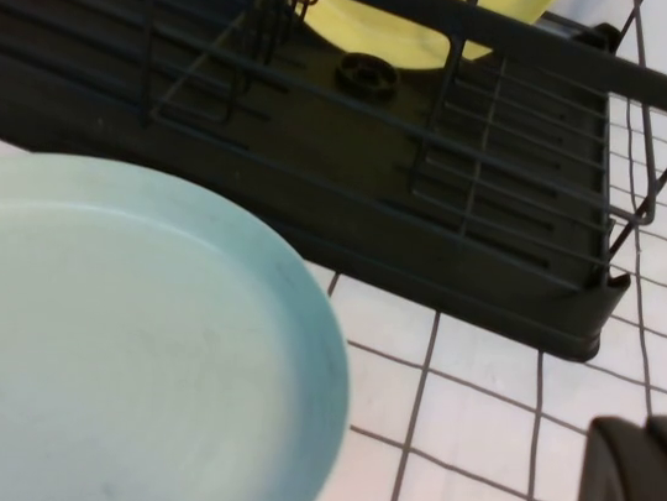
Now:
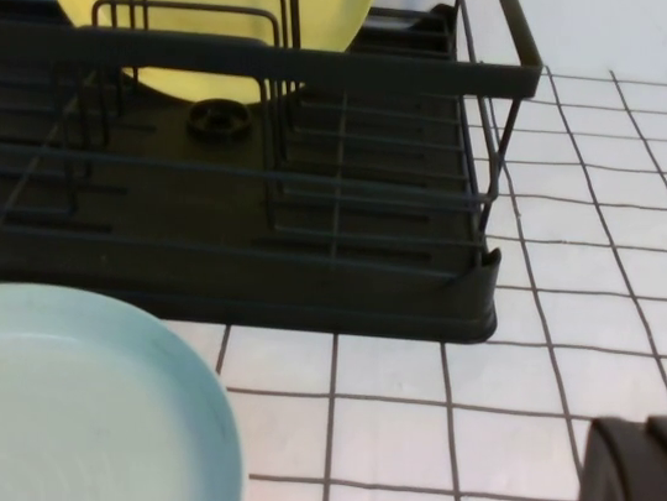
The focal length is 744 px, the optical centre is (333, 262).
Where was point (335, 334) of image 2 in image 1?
[438, 311]
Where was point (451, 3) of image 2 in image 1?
[618, 25]
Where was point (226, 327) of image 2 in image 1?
[335, 273]
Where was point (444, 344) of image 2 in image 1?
[542, 353]
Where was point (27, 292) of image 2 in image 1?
[170, 185]
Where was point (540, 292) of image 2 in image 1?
[646, 331]
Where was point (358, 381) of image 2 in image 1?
[453, 363]
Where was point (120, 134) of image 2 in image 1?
[272, 62]
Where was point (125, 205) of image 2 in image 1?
[266, 131]
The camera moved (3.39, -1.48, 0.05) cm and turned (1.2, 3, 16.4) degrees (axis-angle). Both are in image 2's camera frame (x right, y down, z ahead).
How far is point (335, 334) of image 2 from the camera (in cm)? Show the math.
Match in image 1: (438, 311)
Lens distortion: small
Corrected for the turn = (438, 311) rotated by (-1.2, -3, -16.4) degrees = (411, 300)
Parallax in x = 411 - 335 = 76 px
Pixels from centre = 411 - 333 = 78 px
Depth = (focal length * move right - pixels from centre * move ahead) / parallax = (744 * 3.39 - 78 * 0.05) / 76 = (2522.16 - 3.9) / 76 = 2518.26 / 76 = 33.1 cm
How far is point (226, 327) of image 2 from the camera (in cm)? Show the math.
Match in image 1: (335, 273)
Lens distortion: small
Corrected for the turn = (335, 273) rotated by (-1.2, -3, -16.4) degrees = (302, 293)
Parallax in x = 302 - 226 = 76 px
Pixels from centre = 302 - 333 = -31 px
Depth = (focal length * move right - pixels from centre * move ahead) / parallax = (744 * 3.39 - (-31) * 0.05) / 76 = (2522.16 - (-1.55)) / 76 = 2523.71 / 76 = 33.2 cm
